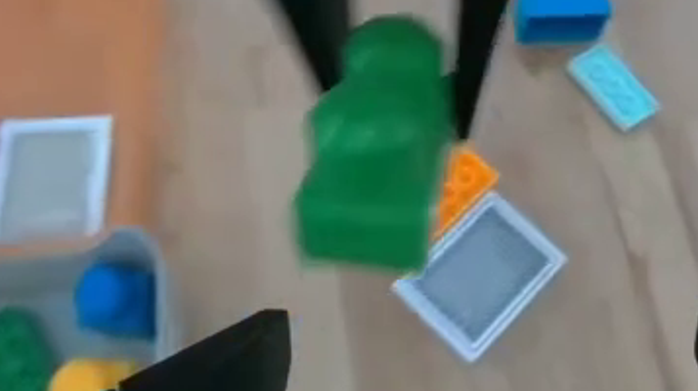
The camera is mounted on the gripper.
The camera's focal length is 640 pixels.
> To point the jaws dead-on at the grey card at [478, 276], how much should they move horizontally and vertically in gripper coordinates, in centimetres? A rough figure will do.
The gripper should go 2 cm right and 11 cm down.
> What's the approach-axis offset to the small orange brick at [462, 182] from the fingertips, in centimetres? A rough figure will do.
Around 29 cm forward.
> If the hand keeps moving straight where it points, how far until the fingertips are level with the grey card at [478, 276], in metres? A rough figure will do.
0.25 m.
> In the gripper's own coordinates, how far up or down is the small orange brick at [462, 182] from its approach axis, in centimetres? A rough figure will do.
The gripper should go 6 cm down.
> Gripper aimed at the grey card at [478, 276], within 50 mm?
No.
